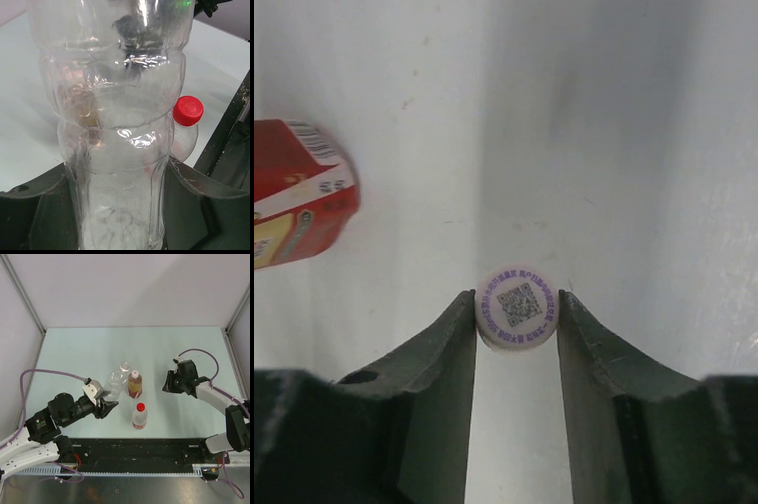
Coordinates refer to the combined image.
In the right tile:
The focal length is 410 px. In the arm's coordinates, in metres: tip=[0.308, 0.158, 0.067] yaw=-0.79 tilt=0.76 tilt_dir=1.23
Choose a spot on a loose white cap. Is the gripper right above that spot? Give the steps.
Loose white cap: at (517, 307)
Where the gripper would land: (518, 301)
Error right in the image ≈ 0.006 m
Error up in the image ≈ 0.004 m
Image right, in the arm's axes = (cos(yaw), sin(yaw)) = (cos(-0.79), sin(-0.79)) = (0.704, -0.710)
Image up, in the arm's axes = (-sin(yaw), cos(yaw)) = (0.710, 0.704)
Move = error right · image right + error up · image up = 0.006 · (0.704, -0.710) + 0.004 · (0.710, 0.704) = (0.007, -0.001) m
New position = tip + move = (0.308, 0.158) + (0.007, -0.001) = (0.315, 0.157) m
Length of the move = √(0.007² + (-0.001)²) = 0.007 m
Lined up (within 0.02 m)? 0.007 < 0.02, so yes
